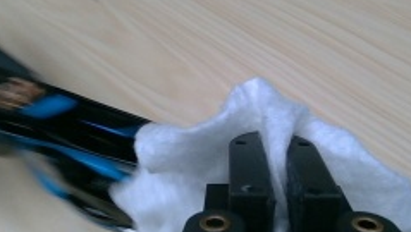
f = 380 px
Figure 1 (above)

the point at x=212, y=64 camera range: 260 mm
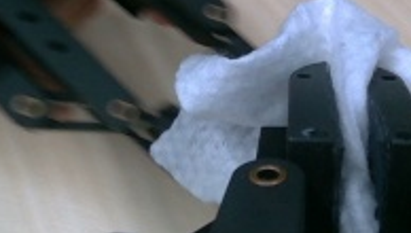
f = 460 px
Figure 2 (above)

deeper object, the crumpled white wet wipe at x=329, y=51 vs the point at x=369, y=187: The crumpled white wet wipe at x=329, y=51
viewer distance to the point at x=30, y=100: 126 mm
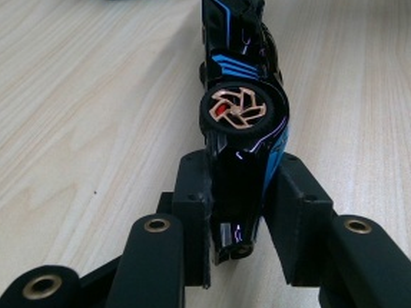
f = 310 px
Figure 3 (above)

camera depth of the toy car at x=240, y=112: 75 mm
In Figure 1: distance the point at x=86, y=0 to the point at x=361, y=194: 299 mm
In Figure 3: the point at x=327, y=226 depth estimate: 73 mm
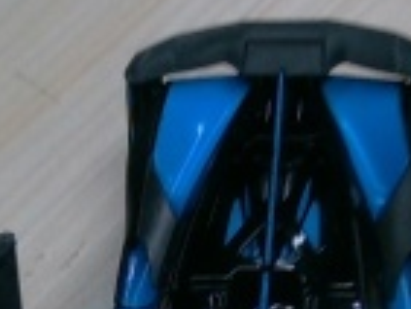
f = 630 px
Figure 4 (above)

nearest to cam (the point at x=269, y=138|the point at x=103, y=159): The point at x=269, y=138
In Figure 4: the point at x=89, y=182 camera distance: 168 mm
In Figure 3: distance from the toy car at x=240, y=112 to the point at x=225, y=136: 8 mm
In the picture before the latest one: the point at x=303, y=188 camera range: 76 mm
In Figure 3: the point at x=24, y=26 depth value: 245 mm
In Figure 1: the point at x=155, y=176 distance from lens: 104 mm
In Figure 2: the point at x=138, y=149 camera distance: 198 mm
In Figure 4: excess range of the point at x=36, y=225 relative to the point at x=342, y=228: 53 mm
